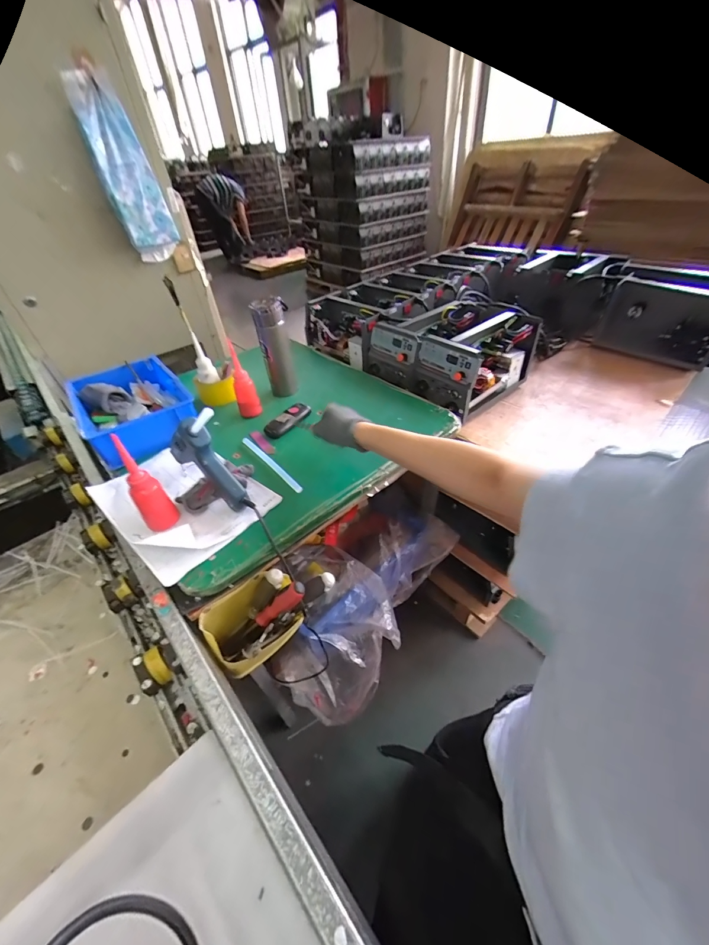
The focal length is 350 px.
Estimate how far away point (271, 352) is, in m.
0.762
